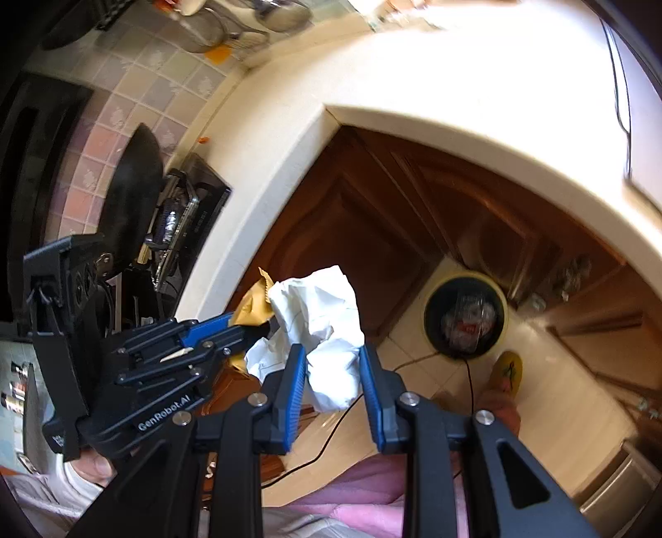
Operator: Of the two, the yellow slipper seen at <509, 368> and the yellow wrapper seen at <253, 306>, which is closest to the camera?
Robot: the yellow wrapper
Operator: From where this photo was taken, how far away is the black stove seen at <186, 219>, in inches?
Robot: 15.3 inches
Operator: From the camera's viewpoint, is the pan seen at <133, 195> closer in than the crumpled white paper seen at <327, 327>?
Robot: no
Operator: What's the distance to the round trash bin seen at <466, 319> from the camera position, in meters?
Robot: 0.678 meters
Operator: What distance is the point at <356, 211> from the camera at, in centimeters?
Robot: 41.2 centimeters
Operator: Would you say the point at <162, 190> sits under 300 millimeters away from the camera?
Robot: no
